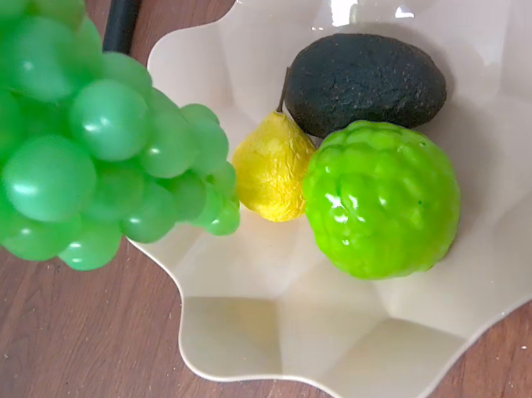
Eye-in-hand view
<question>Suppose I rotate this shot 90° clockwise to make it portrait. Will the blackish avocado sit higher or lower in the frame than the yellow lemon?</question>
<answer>lower</answer>
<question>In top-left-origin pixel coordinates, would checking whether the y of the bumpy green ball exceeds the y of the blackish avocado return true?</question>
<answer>yes</answer>
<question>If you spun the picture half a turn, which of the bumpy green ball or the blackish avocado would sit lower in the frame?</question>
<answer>the blackish avocado</answer>
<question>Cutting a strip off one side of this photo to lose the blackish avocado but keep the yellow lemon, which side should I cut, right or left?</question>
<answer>right</answer>
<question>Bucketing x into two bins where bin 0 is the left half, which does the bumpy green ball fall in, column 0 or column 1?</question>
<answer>column 1</answer>
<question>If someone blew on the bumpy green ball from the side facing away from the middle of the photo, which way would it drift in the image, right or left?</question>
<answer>left</answer>
